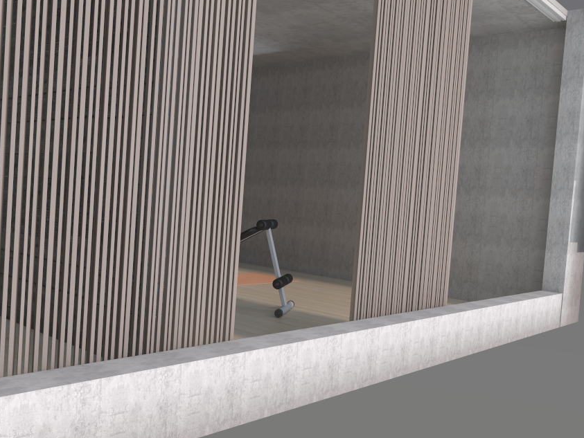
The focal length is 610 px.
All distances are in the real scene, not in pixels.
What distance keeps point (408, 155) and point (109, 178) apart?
6.76 feet

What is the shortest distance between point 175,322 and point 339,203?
525 centimetres

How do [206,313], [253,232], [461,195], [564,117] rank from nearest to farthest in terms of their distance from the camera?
1. [206,313]
2. [253,232]
3. [564,117]
4. [461,195]

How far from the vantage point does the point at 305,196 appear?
8.00 metres

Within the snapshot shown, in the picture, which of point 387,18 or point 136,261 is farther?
point 387,18

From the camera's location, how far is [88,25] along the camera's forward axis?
2.16 metres

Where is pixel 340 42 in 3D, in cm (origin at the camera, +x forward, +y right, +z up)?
(705, 55, 201)

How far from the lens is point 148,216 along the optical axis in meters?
2.40

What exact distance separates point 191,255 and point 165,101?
0.63 meters

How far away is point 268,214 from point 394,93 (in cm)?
497

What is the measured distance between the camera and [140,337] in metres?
2.41

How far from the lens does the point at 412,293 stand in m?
3.96

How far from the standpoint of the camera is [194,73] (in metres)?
2.54

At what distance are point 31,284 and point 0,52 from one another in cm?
75

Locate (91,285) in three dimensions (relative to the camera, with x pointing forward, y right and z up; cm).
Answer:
(227, -74, -25)

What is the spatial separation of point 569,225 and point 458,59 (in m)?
2.22

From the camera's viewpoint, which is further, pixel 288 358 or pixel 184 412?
pixel 288 358

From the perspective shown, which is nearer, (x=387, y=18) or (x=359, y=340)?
(x=359, y=340)

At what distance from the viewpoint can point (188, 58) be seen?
2486mm

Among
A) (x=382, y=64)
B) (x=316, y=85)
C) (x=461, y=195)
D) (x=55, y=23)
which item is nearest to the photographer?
(x=55, y=23)

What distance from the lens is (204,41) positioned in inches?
100

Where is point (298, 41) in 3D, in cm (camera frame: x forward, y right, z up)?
(713, 8, 205)

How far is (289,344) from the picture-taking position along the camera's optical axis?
109 inches
